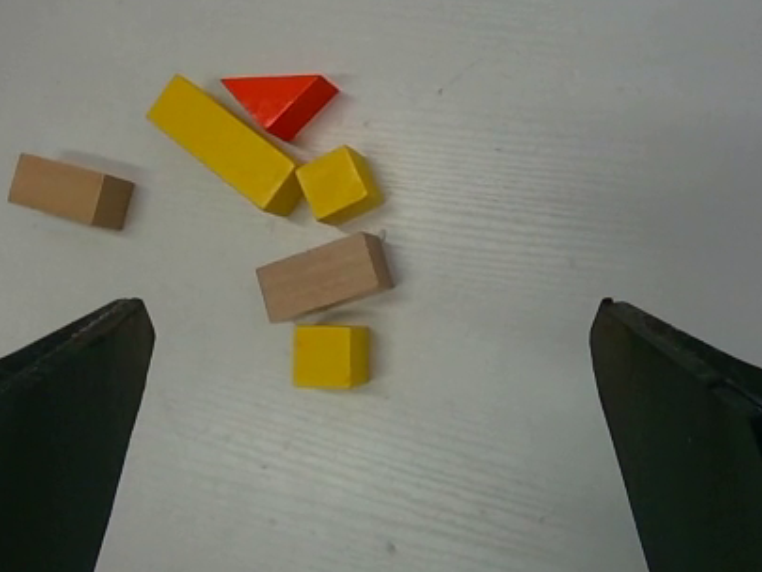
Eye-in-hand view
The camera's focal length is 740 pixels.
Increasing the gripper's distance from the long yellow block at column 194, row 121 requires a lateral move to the right.
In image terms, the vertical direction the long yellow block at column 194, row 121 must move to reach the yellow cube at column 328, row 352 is down.
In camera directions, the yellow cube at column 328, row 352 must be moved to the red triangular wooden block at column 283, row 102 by 0.8 inches to the left, 4.1 inches up and 0.7 inches forward.
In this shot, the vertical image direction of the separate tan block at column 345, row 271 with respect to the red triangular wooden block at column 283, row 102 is down.
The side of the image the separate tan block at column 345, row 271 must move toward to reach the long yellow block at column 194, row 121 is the left.
